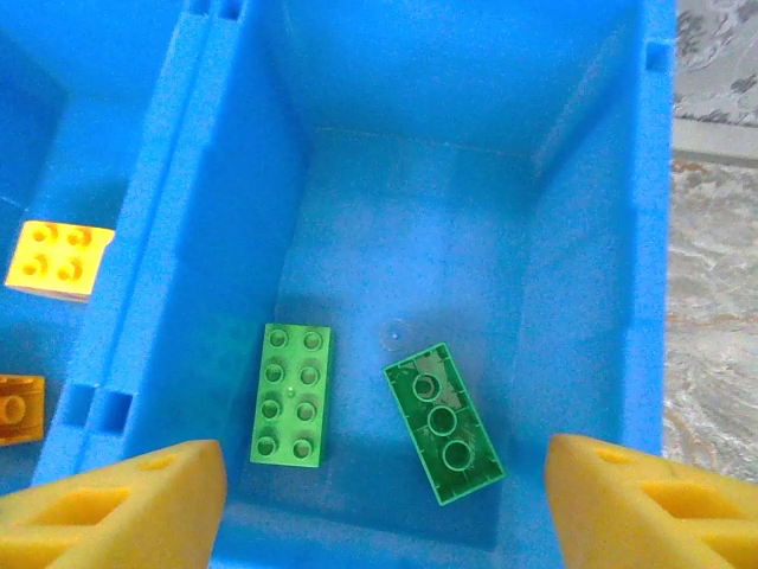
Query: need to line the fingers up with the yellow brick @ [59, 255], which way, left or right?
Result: Left!
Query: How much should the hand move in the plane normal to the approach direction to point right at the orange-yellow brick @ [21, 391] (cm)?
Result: Shift 17.6 centimetres left and 7.1 centimetres down.
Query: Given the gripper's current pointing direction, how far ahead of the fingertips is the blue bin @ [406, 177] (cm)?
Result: About 18.7 centimetres.
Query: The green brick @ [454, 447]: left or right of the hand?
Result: Confirmed: right.
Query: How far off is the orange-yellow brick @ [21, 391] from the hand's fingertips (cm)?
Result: I'd put it at 22.0 centimetres.
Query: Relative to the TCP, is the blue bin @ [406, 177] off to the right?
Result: yes
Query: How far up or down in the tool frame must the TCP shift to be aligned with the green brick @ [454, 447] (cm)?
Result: The gripper should go 8.1 centimetres down.
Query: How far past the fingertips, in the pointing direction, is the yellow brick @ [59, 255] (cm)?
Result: 12.8 centimetres along the approach axis.
